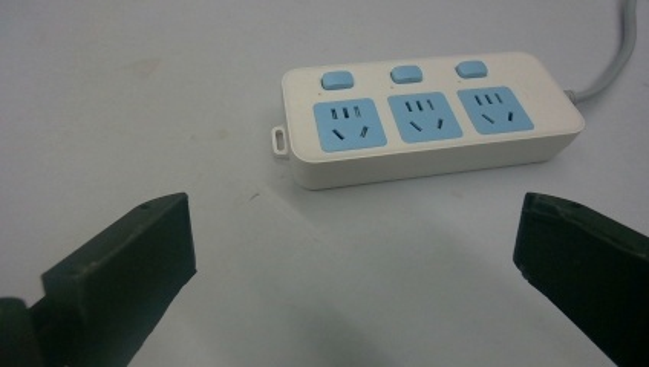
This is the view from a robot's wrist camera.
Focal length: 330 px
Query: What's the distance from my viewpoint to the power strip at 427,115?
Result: 18.1 cm
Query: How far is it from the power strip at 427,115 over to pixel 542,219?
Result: 11.1 cm
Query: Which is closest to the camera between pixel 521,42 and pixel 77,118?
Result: Pixel 77,118
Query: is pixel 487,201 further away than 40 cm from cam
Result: No
